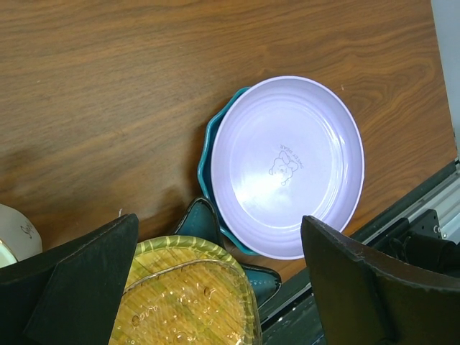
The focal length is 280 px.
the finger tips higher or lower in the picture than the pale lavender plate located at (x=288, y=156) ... lower
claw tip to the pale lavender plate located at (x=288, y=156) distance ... 20 cm
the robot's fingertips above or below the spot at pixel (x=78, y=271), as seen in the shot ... above
